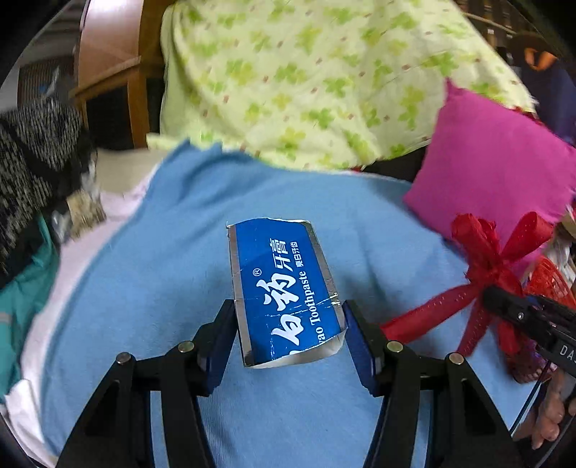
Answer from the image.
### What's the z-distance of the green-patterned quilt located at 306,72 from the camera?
approximately 68.9 centimeters

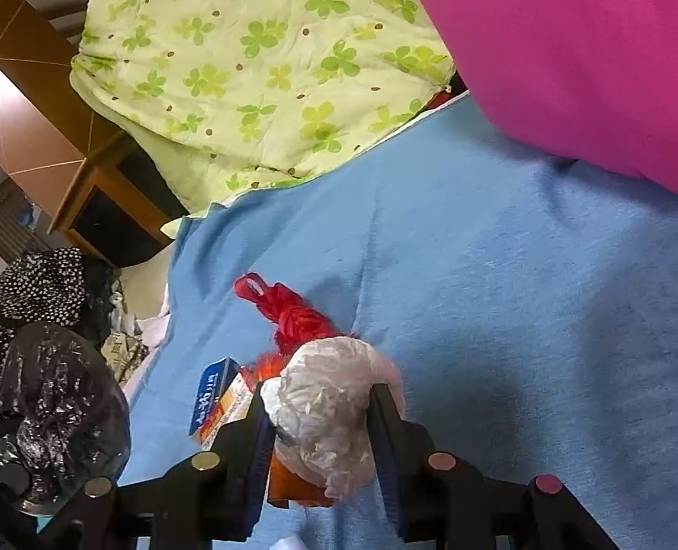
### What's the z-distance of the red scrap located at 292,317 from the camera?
approximately 33.7 centimeters

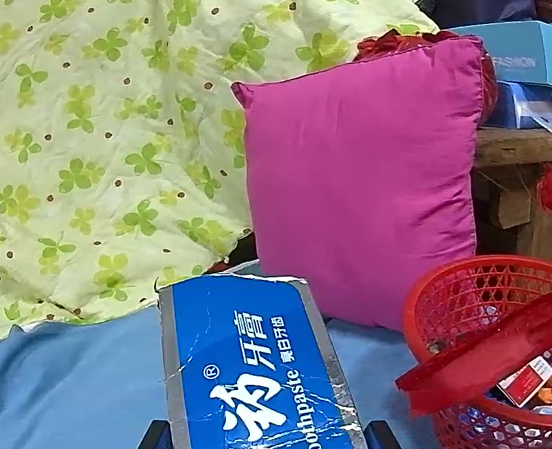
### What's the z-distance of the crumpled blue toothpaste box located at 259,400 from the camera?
approximately 10.6 centimeters

